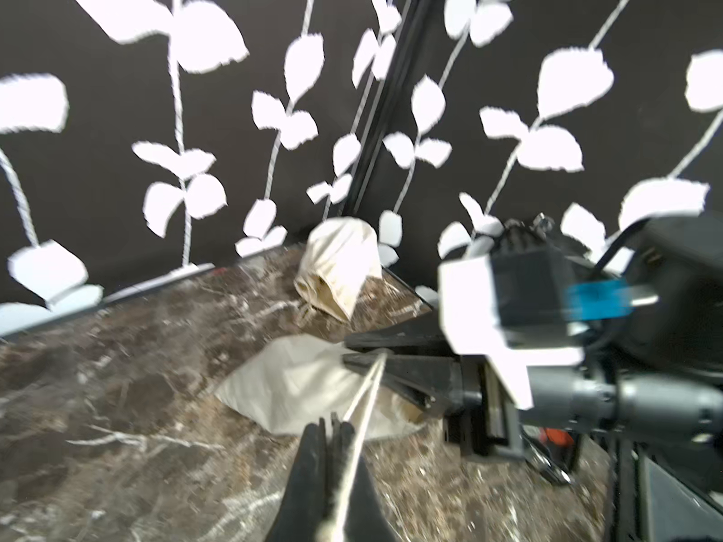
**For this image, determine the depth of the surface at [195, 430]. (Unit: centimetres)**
The surface at [195, 430] sits about 37.5 cm away.

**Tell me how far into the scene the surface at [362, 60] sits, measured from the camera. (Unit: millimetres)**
Somewhere near 624 mm.

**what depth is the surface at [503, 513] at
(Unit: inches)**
I'd estimate 17.9 in.

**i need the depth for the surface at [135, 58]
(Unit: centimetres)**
It's about 33.3 cm away.

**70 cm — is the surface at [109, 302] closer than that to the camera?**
yes

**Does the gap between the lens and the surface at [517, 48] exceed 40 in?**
no

